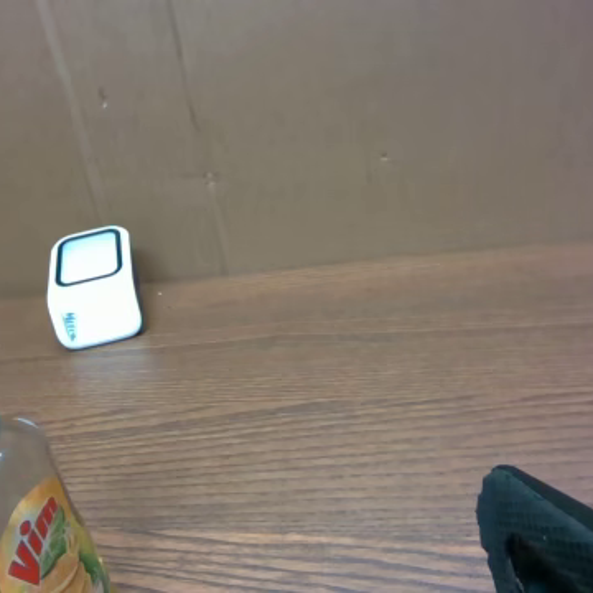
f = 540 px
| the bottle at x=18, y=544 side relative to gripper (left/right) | left |
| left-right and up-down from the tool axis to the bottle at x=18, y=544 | 3.2 inches left / 4.1 inches down |
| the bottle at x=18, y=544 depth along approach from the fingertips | 3.0 inches |
